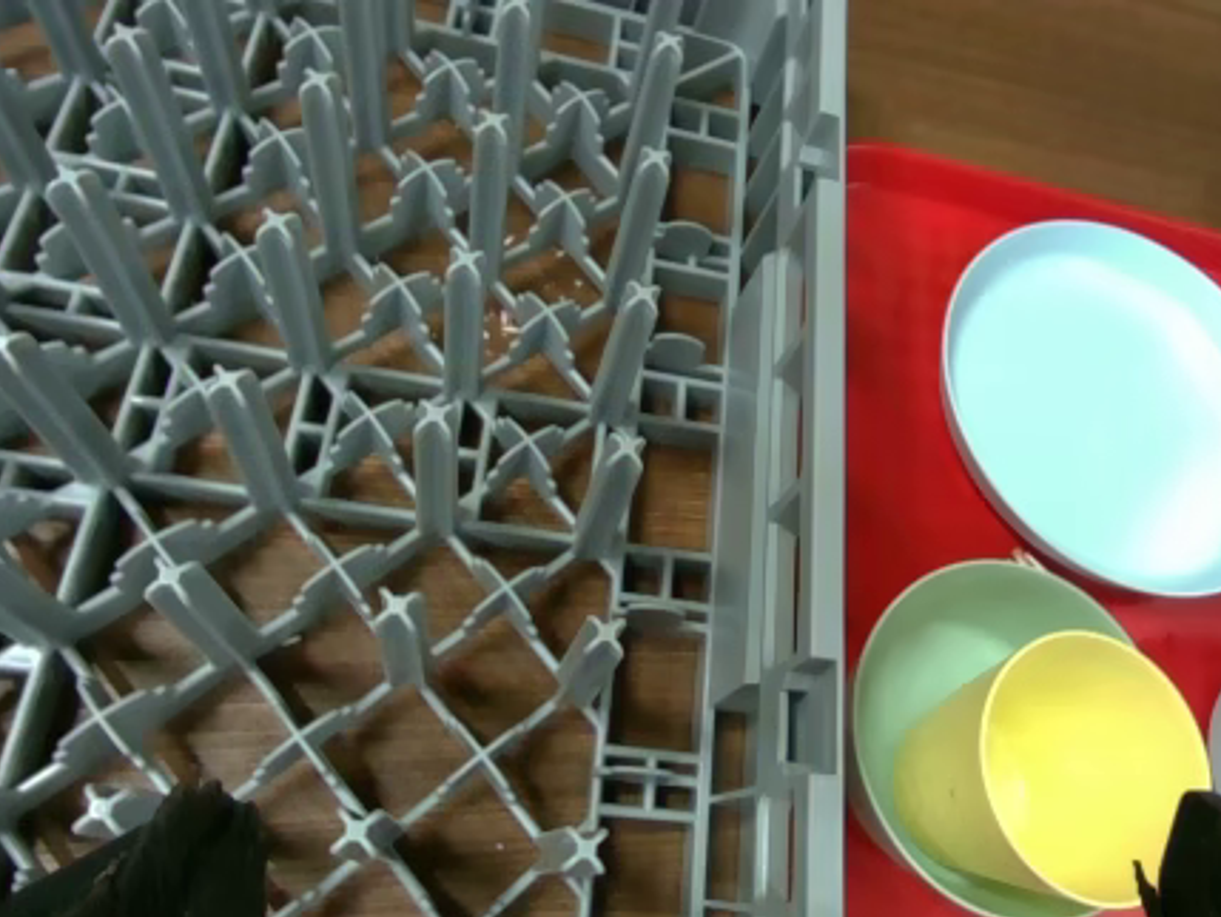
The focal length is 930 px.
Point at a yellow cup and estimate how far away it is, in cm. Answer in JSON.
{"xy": [1048, 767], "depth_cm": 31.8}
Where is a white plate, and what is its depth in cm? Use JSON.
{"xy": [1119, 397], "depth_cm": 42.6}
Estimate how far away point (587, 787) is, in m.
0.307
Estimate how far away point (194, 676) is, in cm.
27.9
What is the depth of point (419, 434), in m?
0.251
